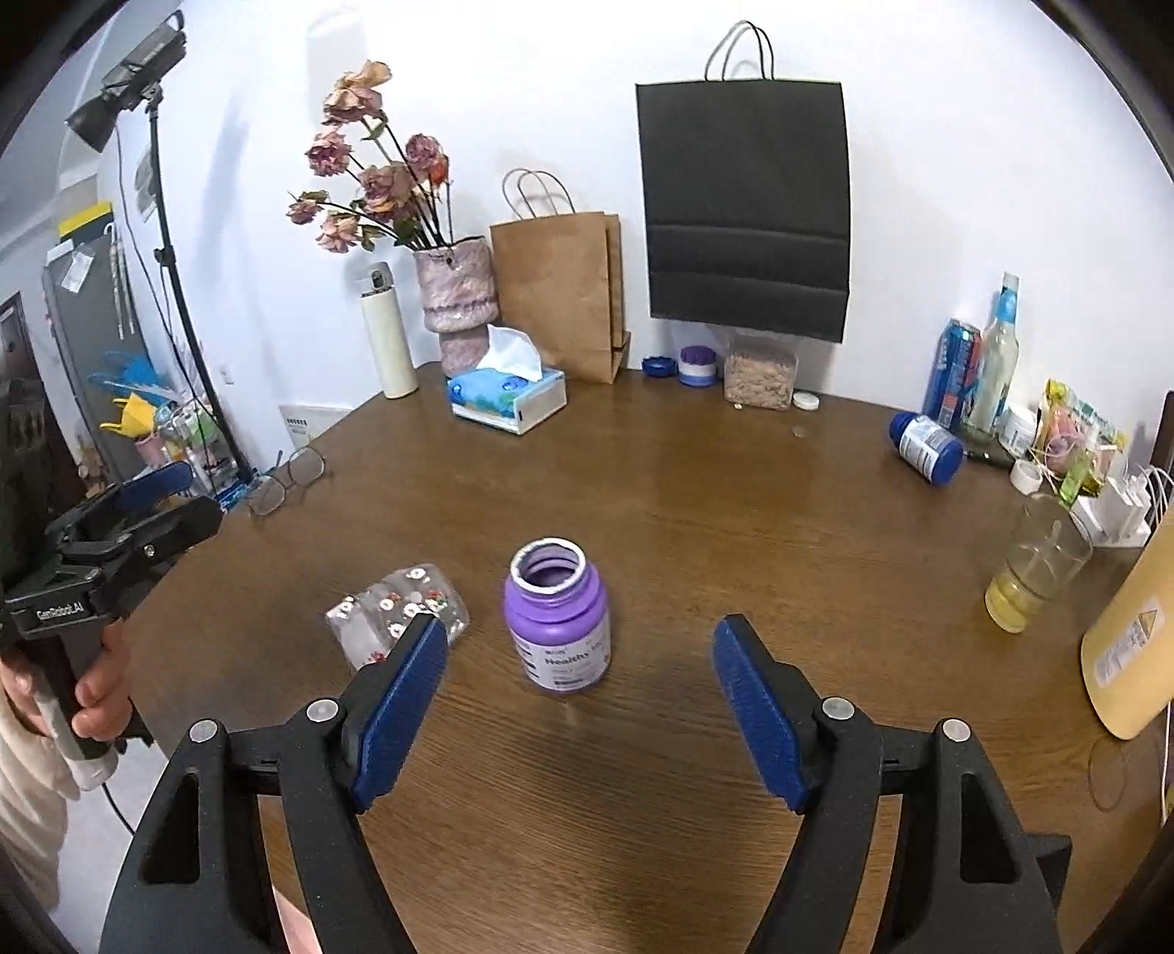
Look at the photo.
Question: gripper aperture needed for the open purple bottle? A rough figure will do.
Answer: 6cm

